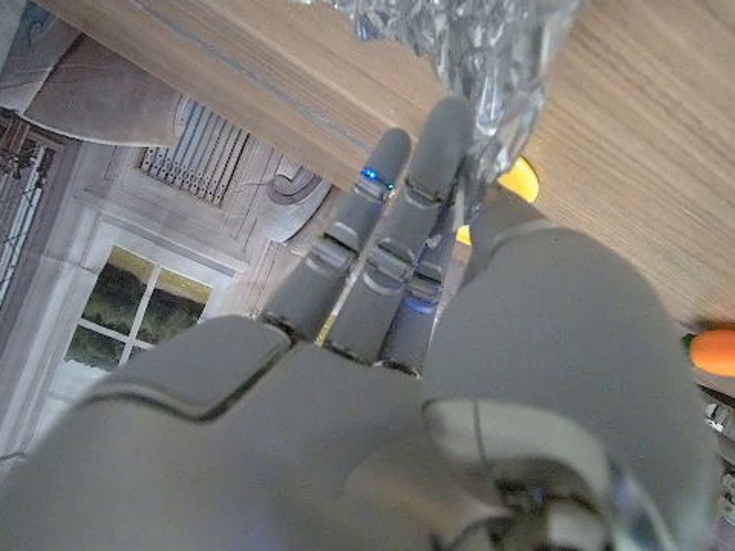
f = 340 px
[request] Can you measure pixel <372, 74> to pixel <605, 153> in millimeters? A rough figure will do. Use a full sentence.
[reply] distance from pixel <372, 74> to pixel <605, 153> is roughly 145 millimeters
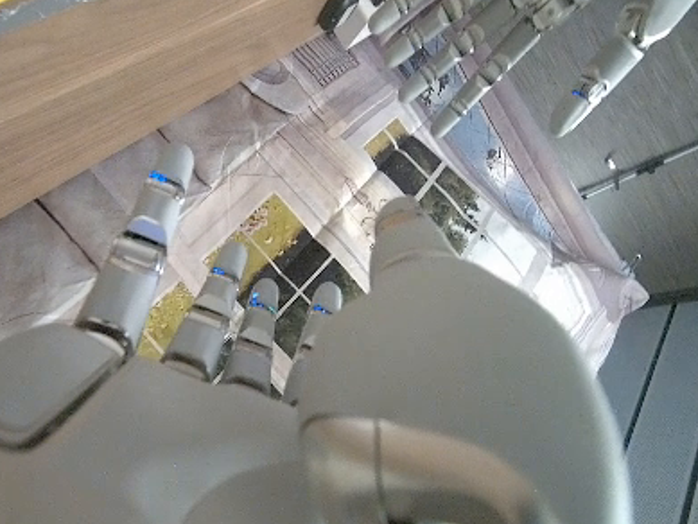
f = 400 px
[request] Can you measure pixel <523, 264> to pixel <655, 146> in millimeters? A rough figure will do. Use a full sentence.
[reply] distance from pixel <523, 264> to pixel <655, 146> is roughly 1395 millimeters
